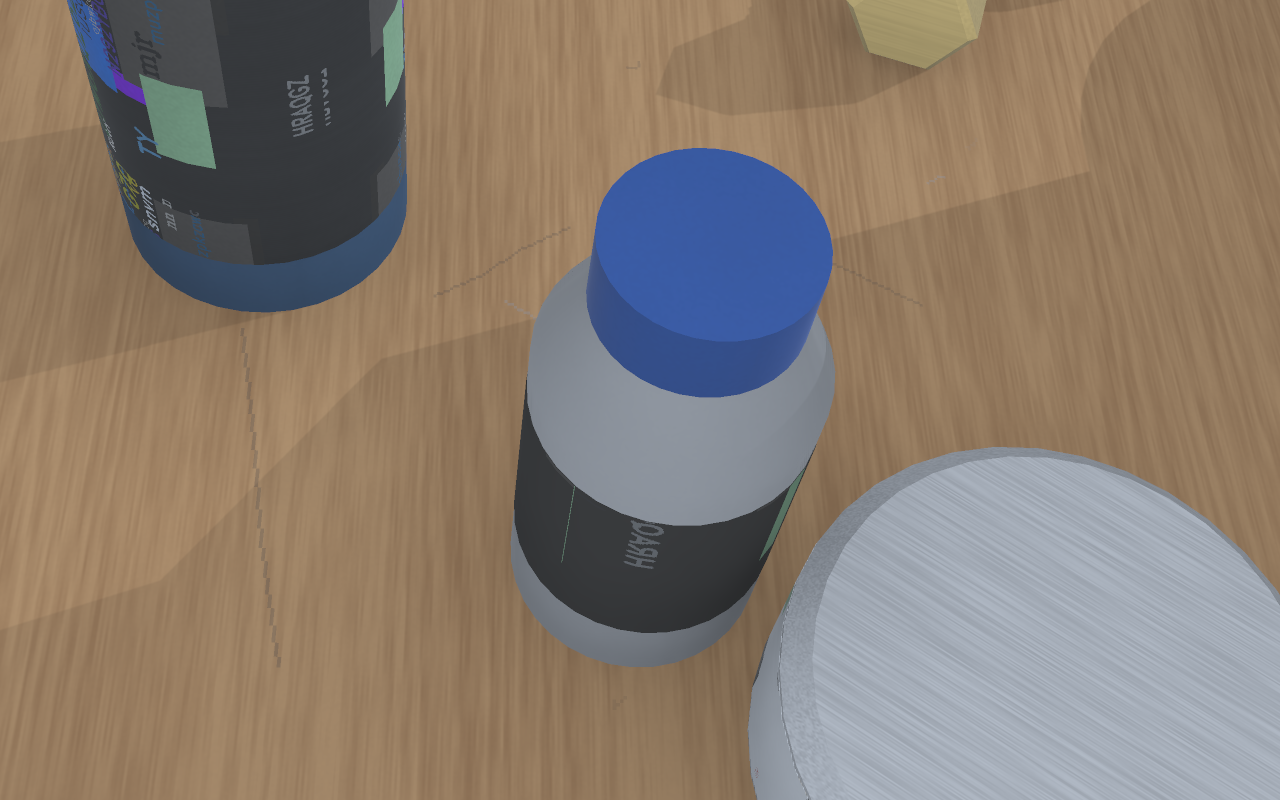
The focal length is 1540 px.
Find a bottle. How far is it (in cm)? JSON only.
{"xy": [671, 407], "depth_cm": 19.7}
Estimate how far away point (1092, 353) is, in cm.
30.1
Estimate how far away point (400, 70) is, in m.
0.262
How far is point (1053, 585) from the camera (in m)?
0.234
